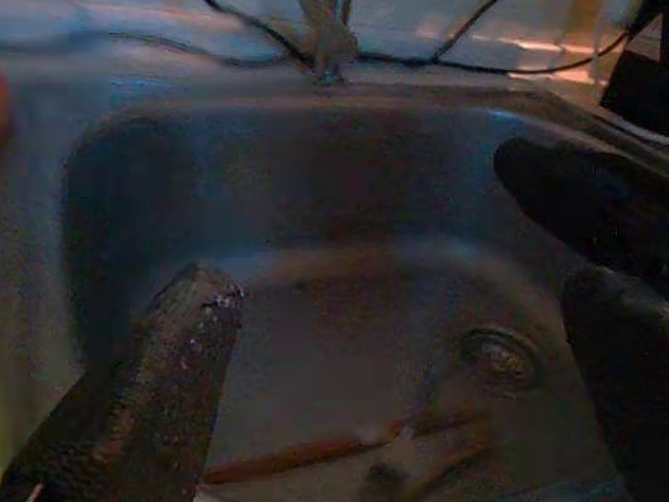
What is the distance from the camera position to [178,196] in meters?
0.407

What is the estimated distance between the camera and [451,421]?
422mm

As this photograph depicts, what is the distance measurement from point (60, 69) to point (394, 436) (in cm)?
38.1

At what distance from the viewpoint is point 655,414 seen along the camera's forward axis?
0.071 m

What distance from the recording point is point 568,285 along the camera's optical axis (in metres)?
0.099

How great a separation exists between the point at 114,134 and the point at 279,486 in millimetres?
267

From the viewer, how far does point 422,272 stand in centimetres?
54.2

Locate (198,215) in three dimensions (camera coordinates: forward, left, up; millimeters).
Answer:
(428, 111, 28)

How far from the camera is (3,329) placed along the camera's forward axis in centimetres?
20.1

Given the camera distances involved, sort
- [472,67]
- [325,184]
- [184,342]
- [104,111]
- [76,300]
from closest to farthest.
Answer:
[184,342], [76,300], [104,111], [325,184], [472,67]

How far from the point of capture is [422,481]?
38.0 cm

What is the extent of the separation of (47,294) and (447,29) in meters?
0.493

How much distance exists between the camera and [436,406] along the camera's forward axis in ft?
1.412

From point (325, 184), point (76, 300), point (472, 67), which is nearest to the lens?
point (76, 300)

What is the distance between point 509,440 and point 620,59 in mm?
418

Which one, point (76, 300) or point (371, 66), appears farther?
point (371, 66)

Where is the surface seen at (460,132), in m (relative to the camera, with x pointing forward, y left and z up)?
(0.503, -0.123, 0.115)

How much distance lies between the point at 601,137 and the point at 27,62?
0.503 meters

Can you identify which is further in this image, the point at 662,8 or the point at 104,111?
the point at 662,8

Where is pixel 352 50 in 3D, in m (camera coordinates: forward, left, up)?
(0.437, -0.015, 0.169)

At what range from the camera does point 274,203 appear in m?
0.464

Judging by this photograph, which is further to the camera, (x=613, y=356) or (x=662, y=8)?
(x=662, y=8)

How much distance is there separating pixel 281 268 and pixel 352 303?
0.247ft
